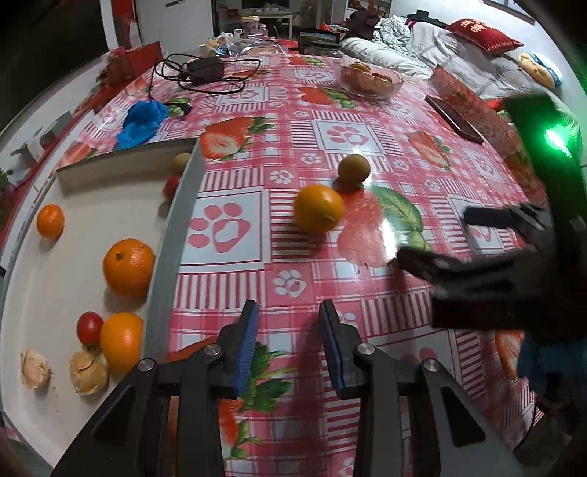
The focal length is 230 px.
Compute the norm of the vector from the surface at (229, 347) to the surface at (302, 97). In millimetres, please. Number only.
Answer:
321
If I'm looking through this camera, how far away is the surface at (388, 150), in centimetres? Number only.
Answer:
21.5
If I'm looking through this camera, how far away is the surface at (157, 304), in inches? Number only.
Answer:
4.0
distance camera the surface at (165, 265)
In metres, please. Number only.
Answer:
0.115
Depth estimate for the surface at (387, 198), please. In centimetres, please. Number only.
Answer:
17.7
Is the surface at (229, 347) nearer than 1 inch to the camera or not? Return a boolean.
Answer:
False
